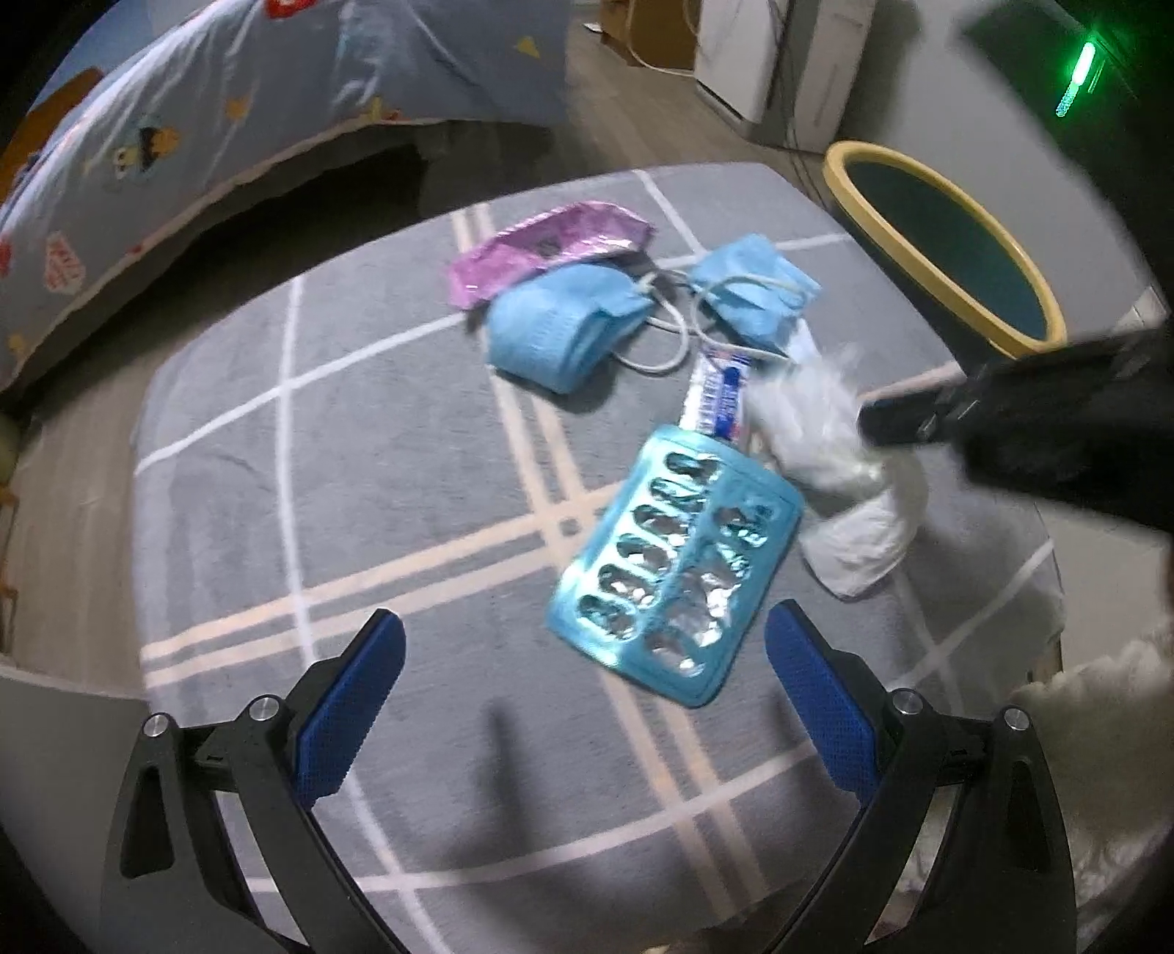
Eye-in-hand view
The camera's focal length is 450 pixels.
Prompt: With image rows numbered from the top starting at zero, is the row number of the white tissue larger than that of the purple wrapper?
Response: yes

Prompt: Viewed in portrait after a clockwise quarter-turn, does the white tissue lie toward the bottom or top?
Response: bottom

